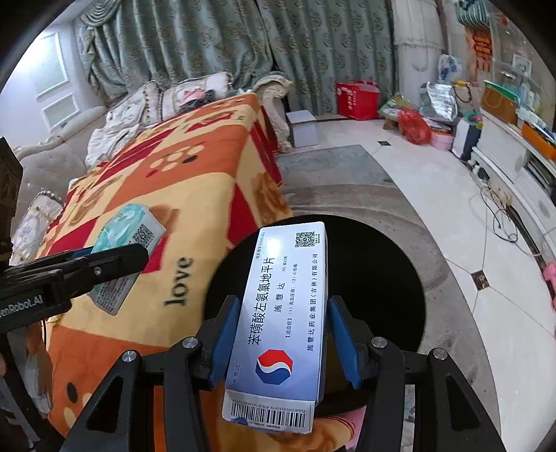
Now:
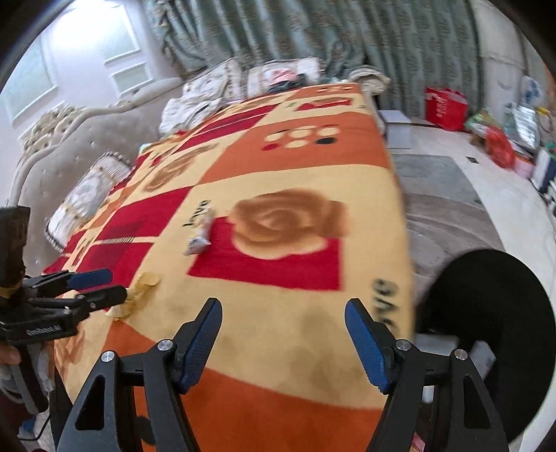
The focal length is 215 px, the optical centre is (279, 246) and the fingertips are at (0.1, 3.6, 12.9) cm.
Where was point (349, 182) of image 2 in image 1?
[191, 191]
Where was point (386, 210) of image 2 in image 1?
[207, 207]
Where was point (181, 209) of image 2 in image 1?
[90, 236]
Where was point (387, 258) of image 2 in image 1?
[194, 242]
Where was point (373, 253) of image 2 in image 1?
[185, 241]
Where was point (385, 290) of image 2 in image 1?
[183, 264]
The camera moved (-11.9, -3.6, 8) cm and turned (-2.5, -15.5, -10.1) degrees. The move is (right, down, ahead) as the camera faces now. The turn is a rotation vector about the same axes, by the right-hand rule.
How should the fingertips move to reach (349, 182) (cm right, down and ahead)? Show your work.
In image 1: (191, 191)
Lens distortion: too large to triangulate
Depth by eye ≈ 24.3 cm
Right of the camera ≈ 8.4 cm
Down from the camera ≈ -7.9 cm
Offset = (right, down, depth) - fingertips = (8.4, -7.9, 24.3) - (0.1, 3.6, 12.9) = (8.3, -11.5, 11.4) cm
Between the fingers? no
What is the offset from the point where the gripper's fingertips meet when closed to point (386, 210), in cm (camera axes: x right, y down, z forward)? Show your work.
In image 1: (207, 207)
Lens distortion: too large to triangulate
Depth by eye ≈ 19.9 cm
Right of the camera ≈ 10.9 cm
Down from the camera ≈ -3.7 cm
Offset = (right, down, depth) - fingertips = (10.9, -3.7, 19.9) - (0.1, 3.6, 12.9) = (10.8, -7.3, 7.0) cm
Between the fingers? no
